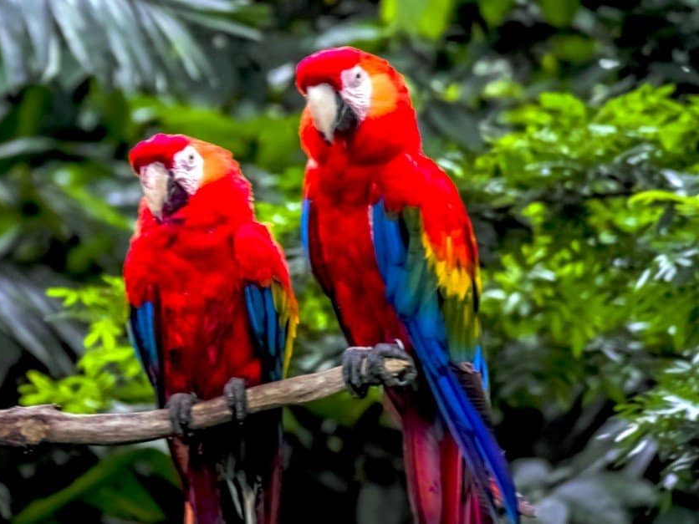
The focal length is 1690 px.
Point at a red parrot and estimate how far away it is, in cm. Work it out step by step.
Location: (400, 276)
Opposite edges: (332, 51), (477, 521)
Apparent size = sqrt((477 - 332)**2 + (521 - 51)**2) = 492 px
Physical size ~ 55.0 cm
Depth = focal length * physical size / apparent size = 1690 * 55.0 / 492 = 188.9 cm
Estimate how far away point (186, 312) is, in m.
2.005
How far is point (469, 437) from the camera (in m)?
1.801
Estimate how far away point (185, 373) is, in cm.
204.0
